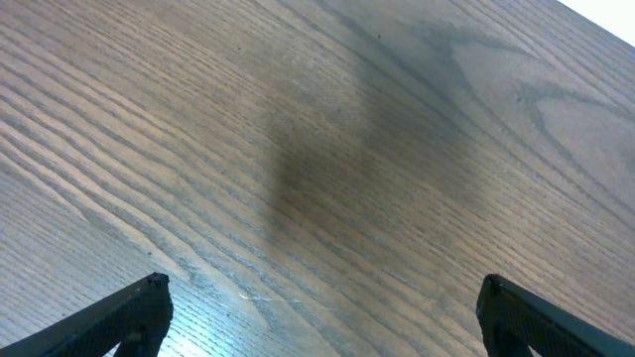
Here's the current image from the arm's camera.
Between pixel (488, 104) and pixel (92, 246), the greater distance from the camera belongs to pixel (488, 104).
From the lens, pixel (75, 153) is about 0.213 m away.
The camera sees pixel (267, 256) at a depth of 0.216 m.
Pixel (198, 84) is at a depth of 0.232 m.
